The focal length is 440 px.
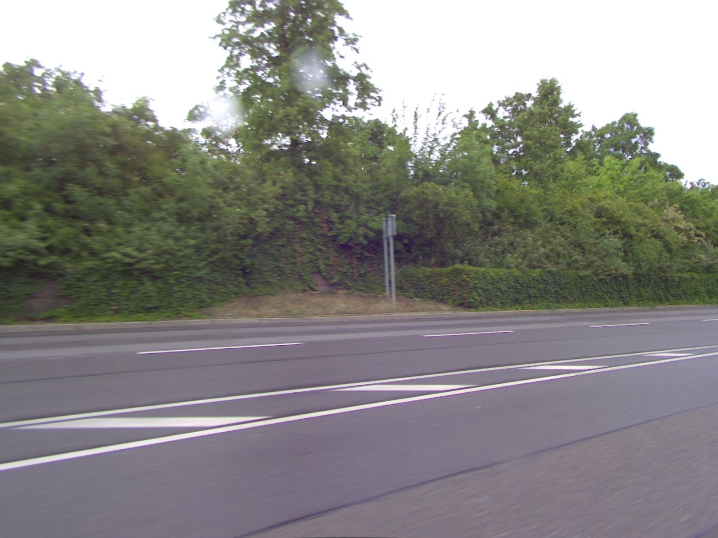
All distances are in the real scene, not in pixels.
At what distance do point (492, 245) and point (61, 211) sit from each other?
49.0 ft

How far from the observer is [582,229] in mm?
20817

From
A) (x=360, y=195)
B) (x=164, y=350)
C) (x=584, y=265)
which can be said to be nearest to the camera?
(x=164, y=350)

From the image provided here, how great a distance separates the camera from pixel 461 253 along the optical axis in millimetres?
17359

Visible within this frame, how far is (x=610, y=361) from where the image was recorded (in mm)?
7486

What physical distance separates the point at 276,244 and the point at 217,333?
5.68 m

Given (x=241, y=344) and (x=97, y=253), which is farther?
(x=97, y=253)

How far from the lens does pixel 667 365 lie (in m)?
7.26

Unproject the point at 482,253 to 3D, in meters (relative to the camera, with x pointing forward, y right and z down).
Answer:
(17.32, 4.81, -0.59)

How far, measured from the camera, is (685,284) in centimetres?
2265

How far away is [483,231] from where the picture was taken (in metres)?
18.7

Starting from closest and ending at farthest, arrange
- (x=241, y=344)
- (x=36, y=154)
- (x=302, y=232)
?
(x=241, y=344), (x=36, y=154), (x=302, y=232)

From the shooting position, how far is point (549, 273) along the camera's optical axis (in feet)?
59.6

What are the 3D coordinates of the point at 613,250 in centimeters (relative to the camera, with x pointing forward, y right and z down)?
(2146, 1219, -85)

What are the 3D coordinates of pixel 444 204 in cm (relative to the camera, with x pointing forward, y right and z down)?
(1603, 309, -223)

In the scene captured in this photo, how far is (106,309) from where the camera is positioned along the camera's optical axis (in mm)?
10501

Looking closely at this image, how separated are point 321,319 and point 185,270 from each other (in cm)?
386

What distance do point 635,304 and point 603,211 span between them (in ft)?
15.3

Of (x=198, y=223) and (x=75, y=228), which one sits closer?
(x=75, y=228)

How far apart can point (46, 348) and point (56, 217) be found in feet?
14.8

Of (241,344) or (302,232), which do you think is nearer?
(241,344)

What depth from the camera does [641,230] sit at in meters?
22.4

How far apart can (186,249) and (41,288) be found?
3.34 m
